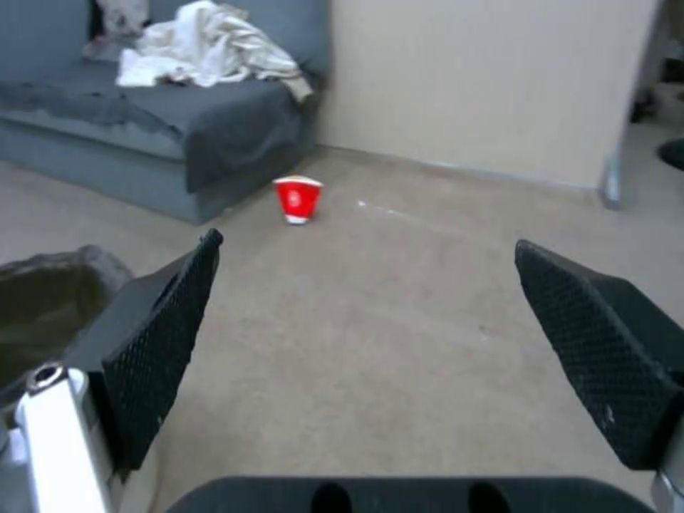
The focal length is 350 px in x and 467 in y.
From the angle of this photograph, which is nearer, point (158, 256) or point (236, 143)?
point (158, 256)

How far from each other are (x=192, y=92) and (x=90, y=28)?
1.047 meters

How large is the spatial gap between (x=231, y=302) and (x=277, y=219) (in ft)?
1.152

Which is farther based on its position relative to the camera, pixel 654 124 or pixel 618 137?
pixel 654 124

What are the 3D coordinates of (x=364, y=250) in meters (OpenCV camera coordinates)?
(0.062, -0.017, 0.993)

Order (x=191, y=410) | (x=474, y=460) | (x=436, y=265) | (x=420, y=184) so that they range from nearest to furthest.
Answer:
(x=474, y=460) < (x=191, y=410) < (x=436, y=265) < (x=420, y=184)

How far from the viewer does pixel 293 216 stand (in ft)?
3.658

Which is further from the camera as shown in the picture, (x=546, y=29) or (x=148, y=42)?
(x=148, y=42)

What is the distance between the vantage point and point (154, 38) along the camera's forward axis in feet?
4.463

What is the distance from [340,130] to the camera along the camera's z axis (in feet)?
5.193

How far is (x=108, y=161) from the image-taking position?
1.221m

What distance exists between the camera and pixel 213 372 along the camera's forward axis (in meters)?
0.690

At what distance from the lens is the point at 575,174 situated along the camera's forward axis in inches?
49.08

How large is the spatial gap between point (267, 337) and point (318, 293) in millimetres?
159

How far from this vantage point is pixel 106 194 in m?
1.312

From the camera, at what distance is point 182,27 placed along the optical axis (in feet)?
4.135

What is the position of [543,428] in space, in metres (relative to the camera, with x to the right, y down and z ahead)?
(0.330, 0.210, 0.568)

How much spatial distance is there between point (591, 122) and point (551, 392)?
2.971ft

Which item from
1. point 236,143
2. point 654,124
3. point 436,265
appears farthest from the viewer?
point 654,124

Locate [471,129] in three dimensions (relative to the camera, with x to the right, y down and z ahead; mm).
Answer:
(500, -377, 1348)

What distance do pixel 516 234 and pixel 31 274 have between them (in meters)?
1.110

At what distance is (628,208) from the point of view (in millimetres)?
1140

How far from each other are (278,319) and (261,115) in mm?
636
